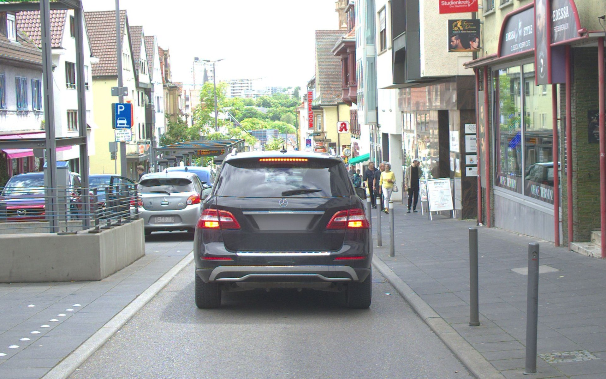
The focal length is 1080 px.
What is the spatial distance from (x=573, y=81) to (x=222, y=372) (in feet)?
33.0

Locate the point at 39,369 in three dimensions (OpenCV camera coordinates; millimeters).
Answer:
(-2002, 1398, 8287)

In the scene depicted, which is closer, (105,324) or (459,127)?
(105,324)

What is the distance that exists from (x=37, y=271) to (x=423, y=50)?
15.9m

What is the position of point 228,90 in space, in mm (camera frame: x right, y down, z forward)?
(-4234, -5569, 63557)

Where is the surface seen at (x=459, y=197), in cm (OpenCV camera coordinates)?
(424, 33, 2899)

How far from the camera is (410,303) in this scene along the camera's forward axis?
1263 centimetres

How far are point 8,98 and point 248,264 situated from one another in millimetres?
38695

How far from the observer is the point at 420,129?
37.9 meters

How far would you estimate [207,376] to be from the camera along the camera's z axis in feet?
26.6

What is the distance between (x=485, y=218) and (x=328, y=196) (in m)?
17.1

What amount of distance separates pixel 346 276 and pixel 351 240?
1.20 feet

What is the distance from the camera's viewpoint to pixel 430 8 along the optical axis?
91.1 feet

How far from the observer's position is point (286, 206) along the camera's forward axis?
11.0 m

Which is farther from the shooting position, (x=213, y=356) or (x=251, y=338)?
(x=251, y=338)

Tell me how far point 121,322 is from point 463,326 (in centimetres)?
336

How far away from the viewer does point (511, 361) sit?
8.45 metres

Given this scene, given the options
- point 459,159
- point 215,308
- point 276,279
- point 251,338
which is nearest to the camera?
point 251,338

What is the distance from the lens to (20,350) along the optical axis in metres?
9.09

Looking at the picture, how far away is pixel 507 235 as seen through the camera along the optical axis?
69.1ft

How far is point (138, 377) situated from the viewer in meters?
8.02

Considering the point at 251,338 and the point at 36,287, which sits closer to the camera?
the point at 251,338

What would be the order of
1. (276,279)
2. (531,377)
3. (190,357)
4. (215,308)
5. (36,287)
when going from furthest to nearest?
1. (36,287)
2. (215,308)
3. (276,279)
4. (190,357)
5. (531,377)
